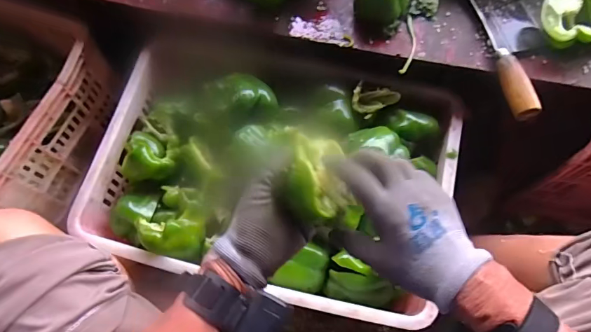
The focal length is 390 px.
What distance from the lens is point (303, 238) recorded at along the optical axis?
16.01 inches

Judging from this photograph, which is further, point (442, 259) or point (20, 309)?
point (20, 309)

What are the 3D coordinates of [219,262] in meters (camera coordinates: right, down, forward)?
(-0.070, 0.088, 0.354)

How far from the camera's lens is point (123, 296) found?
418mm

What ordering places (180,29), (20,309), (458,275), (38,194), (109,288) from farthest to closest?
(180,29)
(38,194)
(109,288)
(20,309)
(458,275)

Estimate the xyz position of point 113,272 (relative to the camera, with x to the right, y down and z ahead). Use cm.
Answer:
(-20.4, 11.9, 43.2)

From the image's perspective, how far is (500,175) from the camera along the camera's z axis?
83.3 centimetres

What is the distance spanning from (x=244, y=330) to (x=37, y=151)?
0.529 m

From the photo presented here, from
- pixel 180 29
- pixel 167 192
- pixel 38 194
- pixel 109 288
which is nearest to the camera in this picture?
pixel 109 288

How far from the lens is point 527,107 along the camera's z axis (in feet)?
1.630

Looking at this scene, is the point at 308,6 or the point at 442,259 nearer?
the point at 442,259

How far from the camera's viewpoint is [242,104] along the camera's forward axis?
0.581 meters

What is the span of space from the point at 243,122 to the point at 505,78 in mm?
360

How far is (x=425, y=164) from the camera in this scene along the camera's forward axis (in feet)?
1.916

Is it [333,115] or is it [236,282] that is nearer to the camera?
[236,282]

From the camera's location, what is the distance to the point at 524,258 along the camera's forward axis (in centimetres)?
51.7

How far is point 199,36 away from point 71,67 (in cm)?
24.6

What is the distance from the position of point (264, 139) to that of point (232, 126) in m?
0.073

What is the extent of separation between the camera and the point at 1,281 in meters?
0.342

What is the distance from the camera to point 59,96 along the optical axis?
656 millimetres

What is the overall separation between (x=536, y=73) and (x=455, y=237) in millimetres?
351

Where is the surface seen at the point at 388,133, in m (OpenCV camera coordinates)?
(0.133, -0.046, 0.569)

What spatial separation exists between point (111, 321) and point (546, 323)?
14.95 inches
